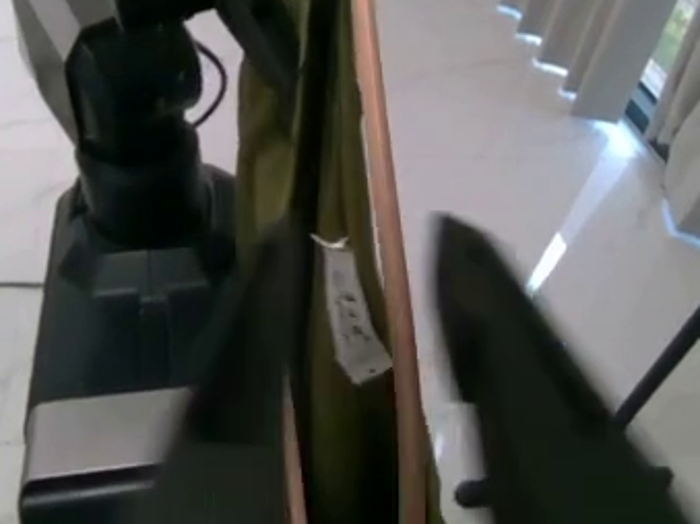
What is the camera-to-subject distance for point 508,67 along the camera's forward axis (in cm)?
223.4

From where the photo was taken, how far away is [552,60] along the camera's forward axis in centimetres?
227.9

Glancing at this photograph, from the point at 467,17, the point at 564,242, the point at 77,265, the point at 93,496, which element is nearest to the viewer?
the point at 93,496

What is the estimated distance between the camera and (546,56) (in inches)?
89.87

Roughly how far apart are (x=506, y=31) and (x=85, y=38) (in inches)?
88.98

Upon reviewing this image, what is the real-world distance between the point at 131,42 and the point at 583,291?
1.367 metres

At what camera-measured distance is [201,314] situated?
0.455 m

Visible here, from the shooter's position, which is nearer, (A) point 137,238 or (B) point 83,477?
(B) point 83,477

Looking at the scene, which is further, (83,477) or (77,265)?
(77,265)

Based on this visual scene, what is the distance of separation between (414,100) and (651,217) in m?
0.743

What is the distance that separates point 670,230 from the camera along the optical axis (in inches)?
69.59

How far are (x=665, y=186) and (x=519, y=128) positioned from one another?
1.407 ft

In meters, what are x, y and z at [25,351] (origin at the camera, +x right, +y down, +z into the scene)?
(-0.601, 0.166, 1.205)

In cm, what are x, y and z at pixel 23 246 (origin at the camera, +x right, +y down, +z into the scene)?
(-69.5, -3.3, 138.3)

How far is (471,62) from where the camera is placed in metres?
2.226

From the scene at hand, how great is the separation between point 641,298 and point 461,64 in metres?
1.013

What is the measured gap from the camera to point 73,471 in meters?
0.367

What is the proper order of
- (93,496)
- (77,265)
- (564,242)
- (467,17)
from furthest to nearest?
(467,17), (564,242), (77,265), (93,496)

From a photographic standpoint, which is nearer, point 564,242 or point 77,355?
point 77,355

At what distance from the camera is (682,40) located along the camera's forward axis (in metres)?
1.803

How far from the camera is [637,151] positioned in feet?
6.534

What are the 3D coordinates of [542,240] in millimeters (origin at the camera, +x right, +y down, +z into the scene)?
(470, -55, 1670)
